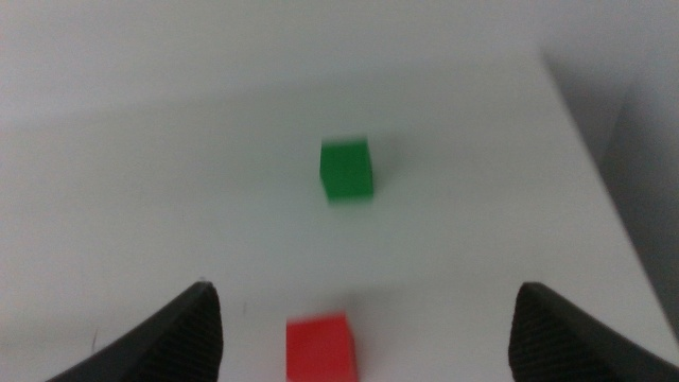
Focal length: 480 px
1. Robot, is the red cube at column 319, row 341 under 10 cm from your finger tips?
no
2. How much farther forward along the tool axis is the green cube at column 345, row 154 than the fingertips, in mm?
388
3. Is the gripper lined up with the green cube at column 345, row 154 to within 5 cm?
no
